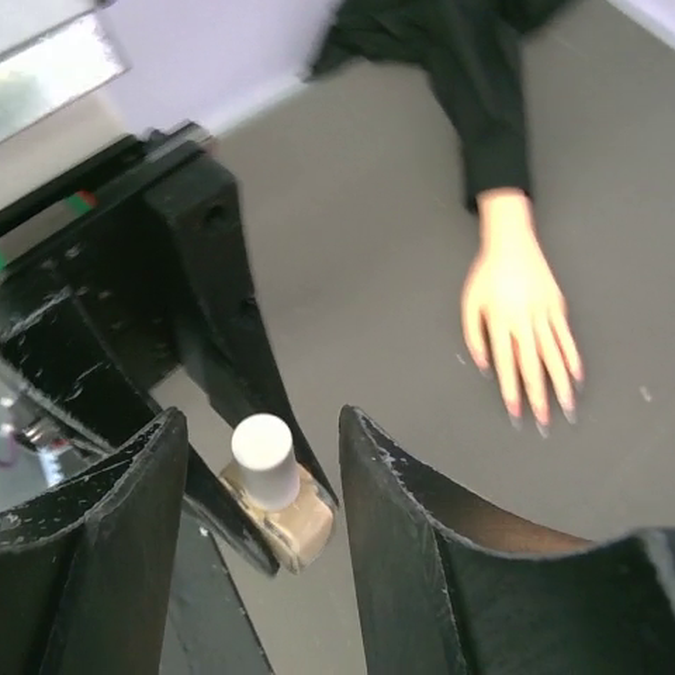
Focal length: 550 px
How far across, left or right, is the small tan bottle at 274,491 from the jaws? It's 0.3 cm right.
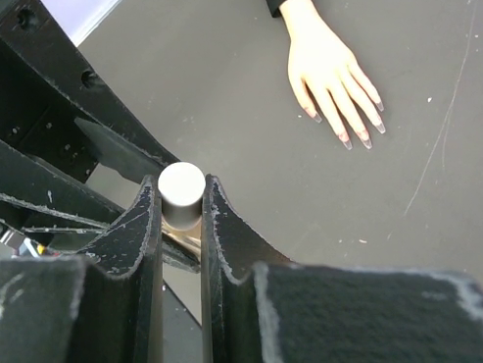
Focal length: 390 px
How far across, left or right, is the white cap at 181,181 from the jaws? It's 0.1 cm left.
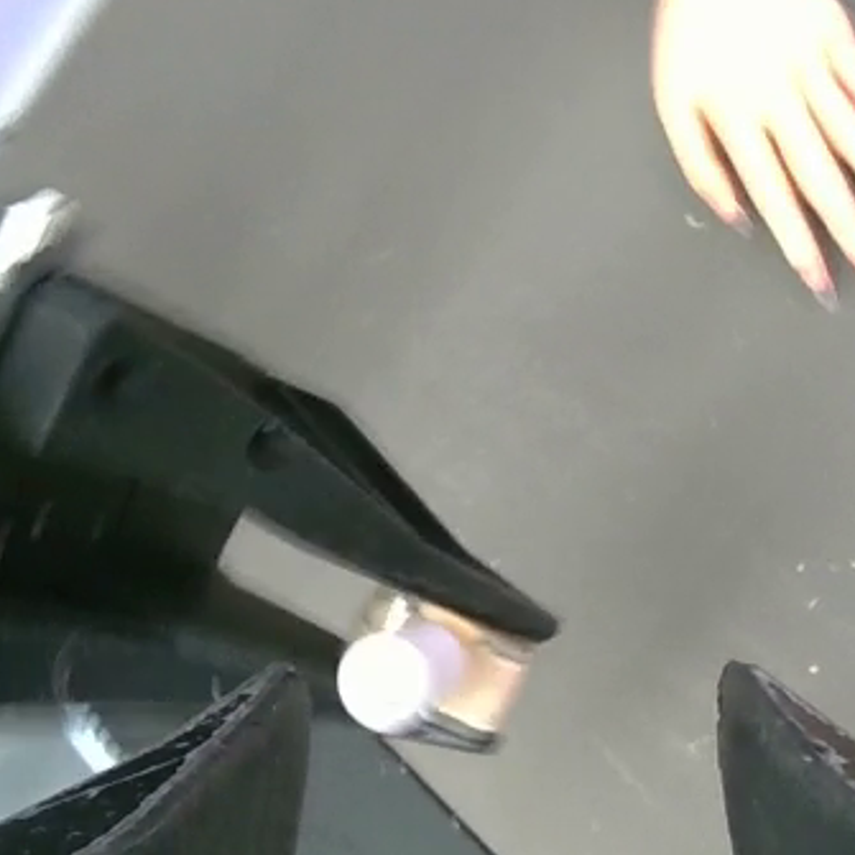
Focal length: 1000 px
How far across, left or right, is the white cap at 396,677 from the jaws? It's 2.3 cm left.
